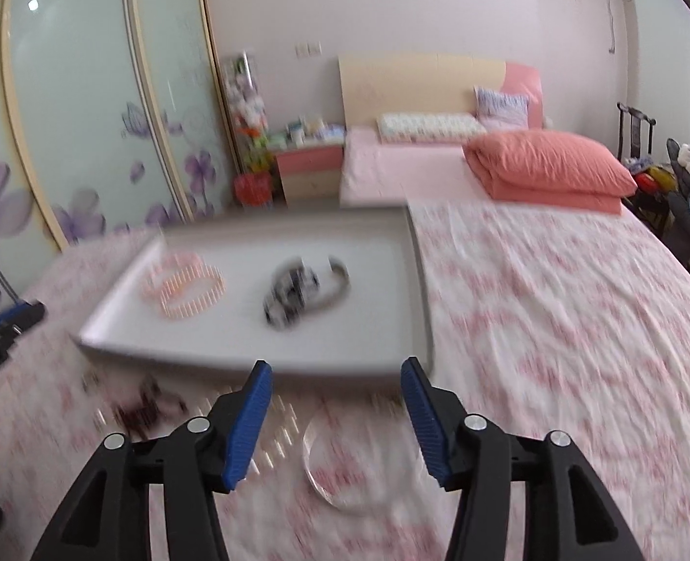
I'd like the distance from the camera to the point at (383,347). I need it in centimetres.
About 21.0 centimetres.

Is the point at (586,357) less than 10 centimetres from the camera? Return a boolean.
False

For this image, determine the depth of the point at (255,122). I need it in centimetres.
The point at (255,122) sits about 179.9 centimetres away.

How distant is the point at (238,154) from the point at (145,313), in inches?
Around 86.6 inches.

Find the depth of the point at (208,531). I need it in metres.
Close to 0.039 metres.

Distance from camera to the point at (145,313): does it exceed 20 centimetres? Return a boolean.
True

